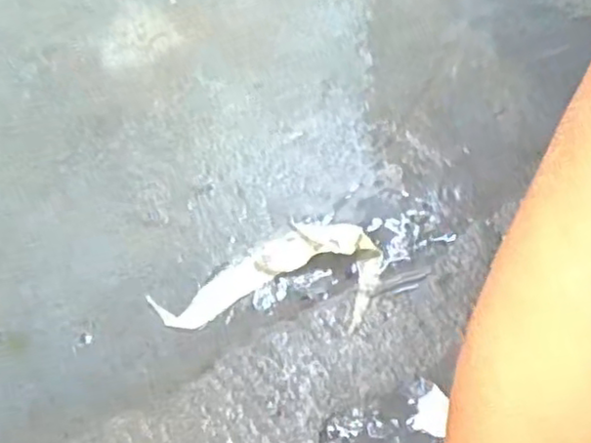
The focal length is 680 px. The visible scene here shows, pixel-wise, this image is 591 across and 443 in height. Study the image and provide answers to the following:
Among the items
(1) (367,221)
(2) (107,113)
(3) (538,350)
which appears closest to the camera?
(3) (538,350)

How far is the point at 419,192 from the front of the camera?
801mm

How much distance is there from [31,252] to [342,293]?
371mm

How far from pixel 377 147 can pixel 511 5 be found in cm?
30.6

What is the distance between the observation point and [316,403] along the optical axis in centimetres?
66.9

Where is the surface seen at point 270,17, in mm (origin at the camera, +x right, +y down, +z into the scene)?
(-37, -294, 976)

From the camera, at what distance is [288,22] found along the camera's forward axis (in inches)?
38.23

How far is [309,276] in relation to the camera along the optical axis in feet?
2.47

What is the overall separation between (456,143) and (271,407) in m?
0.39

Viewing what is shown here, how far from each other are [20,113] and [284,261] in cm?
41.6

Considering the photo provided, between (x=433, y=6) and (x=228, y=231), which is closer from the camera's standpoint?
(x=228, y=231)

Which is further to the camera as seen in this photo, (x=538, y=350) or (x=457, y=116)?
(x=457, y=116)

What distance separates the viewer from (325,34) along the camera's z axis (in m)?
0.96

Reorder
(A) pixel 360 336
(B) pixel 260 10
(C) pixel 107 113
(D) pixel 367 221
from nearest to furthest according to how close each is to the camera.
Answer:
(A) pixel 360 336
(D) pixel 367 221
(C) pixel 107 113
(B) pixel 260 10

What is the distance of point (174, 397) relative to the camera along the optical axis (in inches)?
26.71

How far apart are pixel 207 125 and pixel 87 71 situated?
0.21m

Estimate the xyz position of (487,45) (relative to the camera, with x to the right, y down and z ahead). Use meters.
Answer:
(0.251, -0.231, 0.901)

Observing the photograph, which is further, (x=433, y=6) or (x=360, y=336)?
(x=433, y=6)

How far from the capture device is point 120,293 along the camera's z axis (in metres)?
0.74

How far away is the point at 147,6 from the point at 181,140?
26.3 cm

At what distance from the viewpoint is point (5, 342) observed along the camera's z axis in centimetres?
72.2

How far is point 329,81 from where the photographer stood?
90.8 centimetres

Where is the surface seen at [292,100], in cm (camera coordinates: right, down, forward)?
(-0.4, -16.0, 89.4)
